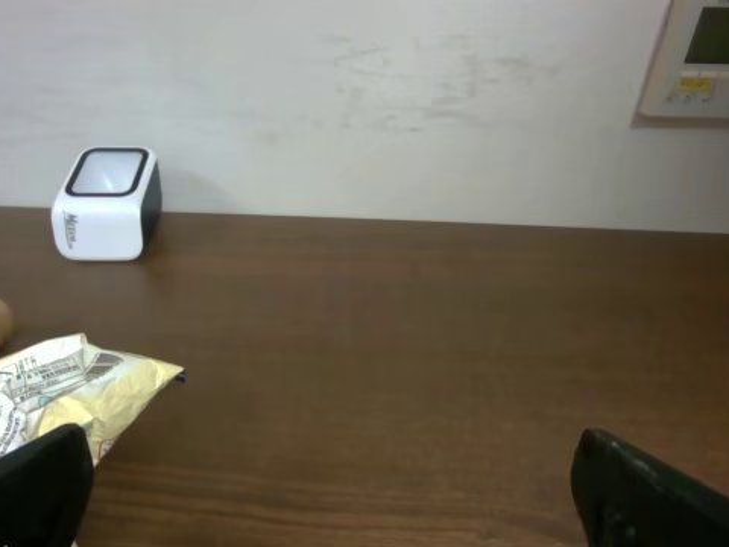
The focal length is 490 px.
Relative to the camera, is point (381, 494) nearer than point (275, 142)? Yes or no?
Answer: yes
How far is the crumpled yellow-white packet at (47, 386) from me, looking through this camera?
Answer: The camera is 256 millimetres from the crumpled yellow-white packet at (47, 386).
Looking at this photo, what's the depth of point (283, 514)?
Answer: About 270 millimetres.
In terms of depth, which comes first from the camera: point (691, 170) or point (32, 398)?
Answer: Point (32, 398), by the look of it.
